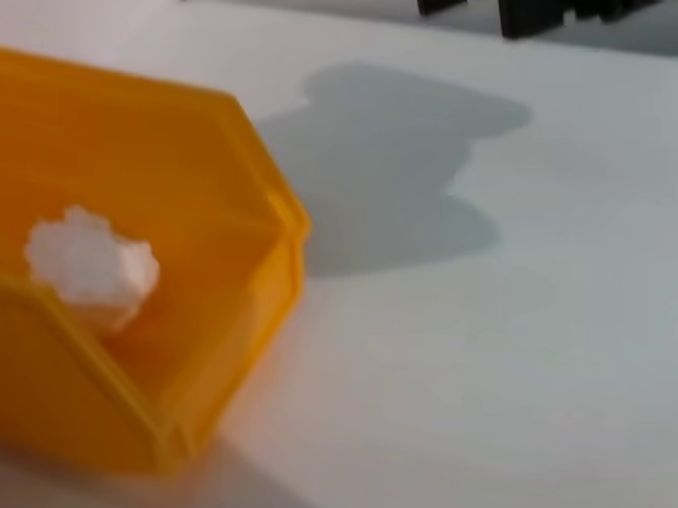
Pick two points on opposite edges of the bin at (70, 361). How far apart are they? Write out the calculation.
Actual size ≈ 17.6 cm
Edges: (30, 450), (107, 70)
Size in pixels = √((107 − 30)² + (450 − 70)²) = 388 px
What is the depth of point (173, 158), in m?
0.434
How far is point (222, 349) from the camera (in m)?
0.382
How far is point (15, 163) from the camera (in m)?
0.477
